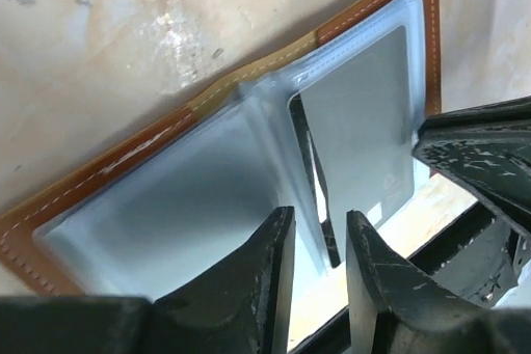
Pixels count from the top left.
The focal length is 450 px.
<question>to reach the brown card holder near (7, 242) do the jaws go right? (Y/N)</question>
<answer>N.</answer>
